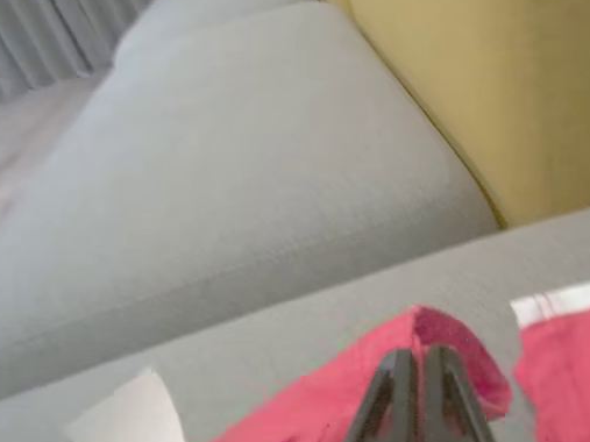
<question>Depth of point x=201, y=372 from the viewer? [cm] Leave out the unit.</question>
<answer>34.1</answer>
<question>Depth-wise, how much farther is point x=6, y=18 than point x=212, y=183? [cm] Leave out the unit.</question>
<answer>283.9</answer>
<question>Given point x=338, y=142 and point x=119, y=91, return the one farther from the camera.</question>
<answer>point x=119, y=91</answer>
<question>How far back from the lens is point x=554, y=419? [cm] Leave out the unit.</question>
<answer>19.4</answer>
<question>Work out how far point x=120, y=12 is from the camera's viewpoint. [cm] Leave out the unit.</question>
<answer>347.2</answer>
